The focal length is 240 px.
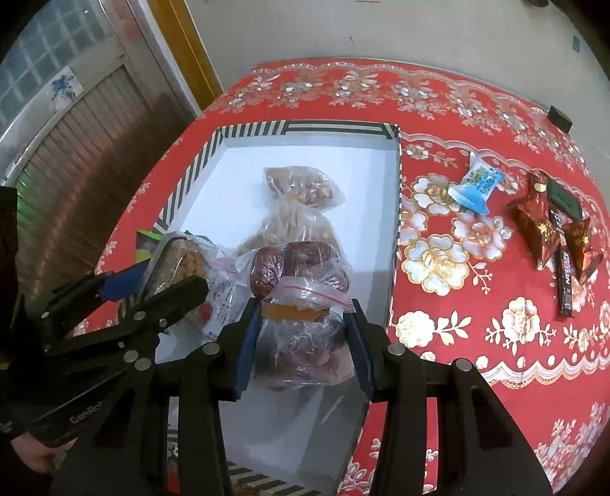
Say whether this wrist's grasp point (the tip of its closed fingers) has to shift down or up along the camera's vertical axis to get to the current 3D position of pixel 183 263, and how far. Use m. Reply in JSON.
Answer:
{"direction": "up", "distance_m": 0.028}

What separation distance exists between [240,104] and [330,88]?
165mm

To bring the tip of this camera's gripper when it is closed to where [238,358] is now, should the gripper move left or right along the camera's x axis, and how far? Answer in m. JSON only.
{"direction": "left", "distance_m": 0.023}

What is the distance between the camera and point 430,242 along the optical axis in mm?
184

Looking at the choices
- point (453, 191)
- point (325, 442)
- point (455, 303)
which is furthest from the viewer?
point (453, 191)

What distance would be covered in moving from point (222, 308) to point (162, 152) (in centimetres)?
57.3

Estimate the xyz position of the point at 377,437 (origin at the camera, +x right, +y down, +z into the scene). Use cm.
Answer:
(5.5, 13.6, 12.4)

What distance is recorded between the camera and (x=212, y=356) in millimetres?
71

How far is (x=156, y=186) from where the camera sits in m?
0.297

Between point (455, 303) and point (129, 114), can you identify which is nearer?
point (455, 303)

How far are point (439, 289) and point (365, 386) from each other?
13.3cm

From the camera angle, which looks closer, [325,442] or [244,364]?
[244,364]

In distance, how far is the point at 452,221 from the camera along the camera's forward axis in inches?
7.43

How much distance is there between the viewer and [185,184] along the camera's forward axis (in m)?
0.236

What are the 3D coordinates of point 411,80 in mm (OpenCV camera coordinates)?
(209, -323, 325)

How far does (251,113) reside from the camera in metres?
0.335

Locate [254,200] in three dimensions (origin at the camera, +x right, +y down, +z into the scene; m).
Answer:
(-0.049, -0.051, 0.237)

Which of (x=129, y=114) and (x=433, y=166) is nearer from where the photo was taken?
(x=433, y=166)

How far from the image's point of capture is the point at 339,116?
0.287m

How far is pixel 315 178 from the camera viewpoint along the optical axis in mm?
198

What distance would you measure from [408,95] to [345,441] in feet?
1.478

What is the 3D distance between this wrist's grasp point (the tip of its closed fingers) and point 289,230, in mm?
61

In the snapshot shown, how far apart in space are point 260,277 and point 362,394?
114 mm

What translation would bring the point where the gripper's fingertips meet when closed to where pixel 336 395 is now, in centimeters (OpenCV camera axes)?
(2.3, 6.7, 1.4)

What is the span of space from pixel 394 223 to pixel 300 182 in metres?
0.088

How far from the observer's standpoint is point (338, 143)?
245mm

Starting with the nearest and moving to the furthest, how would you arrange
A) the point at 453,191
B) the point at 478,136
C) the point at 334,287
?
the point at 334,287 → the point at 453,191 → the point at 478,136
